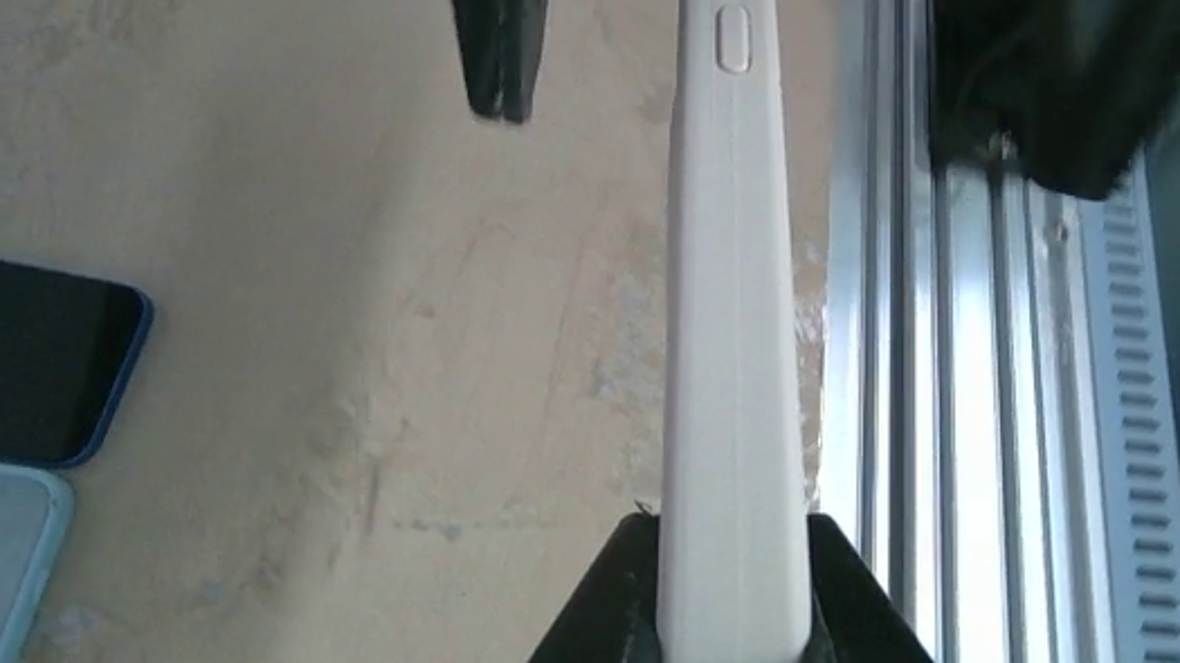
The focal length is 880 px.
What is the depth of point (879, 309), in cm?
40.6
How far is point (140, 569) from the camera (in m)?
0.312
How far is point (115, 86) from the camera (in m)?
0.378
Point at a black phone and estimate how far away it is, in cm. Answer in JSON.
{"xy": [68, 329], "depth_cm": 33.1}
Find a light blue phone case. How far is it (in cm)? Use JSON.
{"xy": [32, 497], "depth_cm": 31.2}
